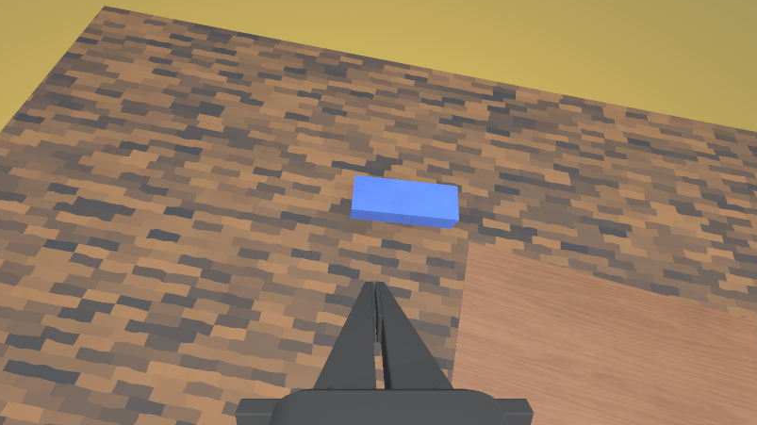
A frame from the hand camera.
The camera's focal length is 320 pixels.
Which direction, left or right, aligns the end effector with the block?

Right

Which direction, left or right, aligns the end effector with the surface at <475, 298>?

Right

Which direction, left or right, aligns the end effector with the surface at <555, 265>?

Right

Which direction, left or right, aligns the end effector with the surface at <534, 98>?

Right

How far forward of the tool tip is the block, along the tool axis? Roughly is fine. Don't use digits.

Twelve centimetres

